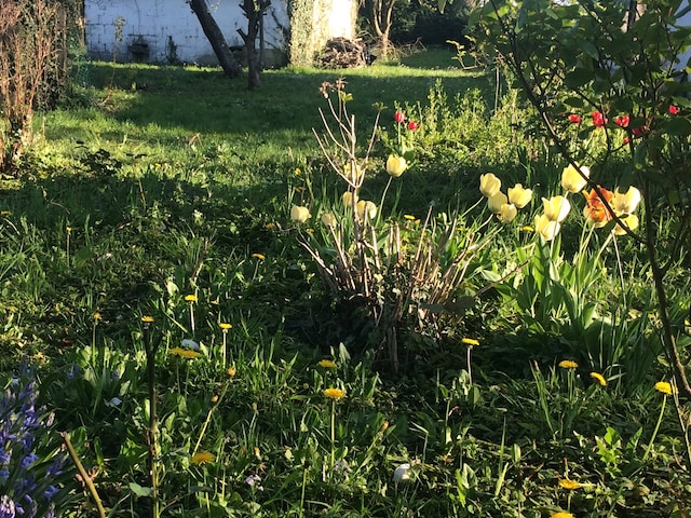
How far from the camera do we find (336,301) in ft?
13.1

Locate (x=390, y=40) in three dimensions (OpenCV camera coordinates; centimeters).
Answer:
(161, -796, 3344)

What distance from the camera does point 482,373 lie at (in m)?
3.60

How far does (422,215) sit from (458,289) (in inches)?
82.5

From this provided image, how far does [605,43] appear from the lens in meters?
1.95

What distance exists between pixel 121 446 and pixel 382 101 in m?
12.6

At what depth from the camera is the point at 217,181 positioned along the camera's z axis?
6639 mm

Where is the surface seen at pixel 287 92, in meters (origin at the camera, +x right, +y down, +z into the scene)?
(-1.10, -3.12, 17.05)

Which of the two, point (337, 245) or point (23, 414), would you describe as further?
point (337, 245)

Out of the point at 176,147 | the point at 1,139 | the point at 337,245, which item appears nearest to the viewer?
the point at 337,245

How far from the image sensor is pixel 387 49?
29652mm

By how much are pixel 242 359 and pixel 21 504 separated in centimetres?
127

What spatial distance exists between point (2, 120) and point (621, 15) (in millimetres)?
7485

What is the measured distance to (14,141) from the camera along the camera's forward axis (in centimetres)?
716

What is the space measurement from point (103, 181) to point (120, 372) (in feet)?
11.4

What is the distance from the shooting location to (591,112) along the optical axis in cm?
246

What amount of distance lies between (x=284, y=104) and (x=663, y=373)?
11.7 metres

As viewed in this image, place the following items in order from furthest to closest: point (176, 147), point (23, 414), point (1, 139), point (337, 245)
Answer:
point (176, 147), point (1, 139), point (337, 245), point (23, 414)

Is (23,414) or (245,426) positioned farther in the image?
(245,426)

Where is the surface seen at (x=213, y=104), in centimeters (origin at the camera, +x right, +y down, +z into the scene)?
(-211, -245, 1435)

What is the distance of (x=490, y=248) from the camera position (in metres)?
4.53

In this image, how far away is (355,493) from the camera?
273cm
